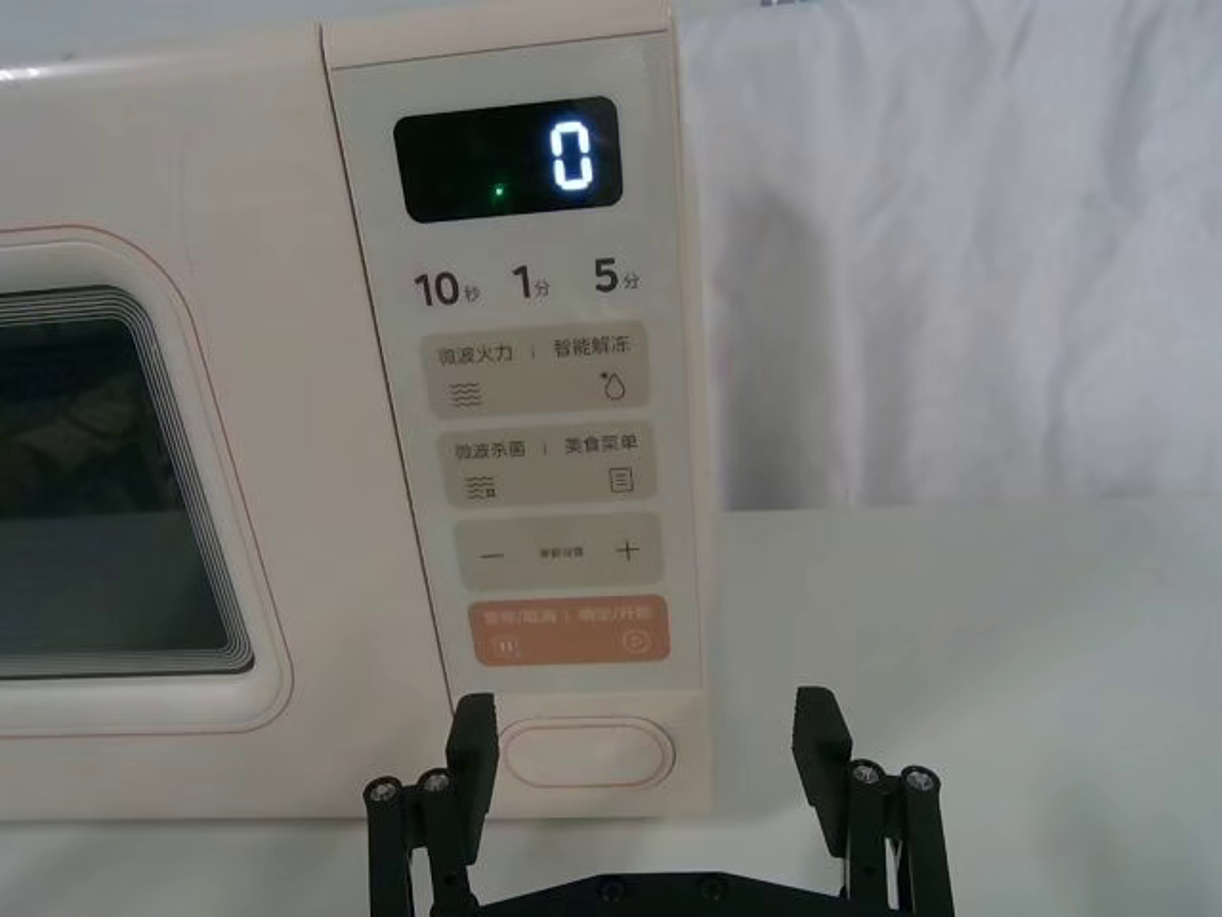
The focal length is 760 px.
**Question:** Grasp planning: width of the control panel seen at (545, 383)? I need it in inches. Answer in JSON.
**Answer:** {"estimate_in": 3.2}

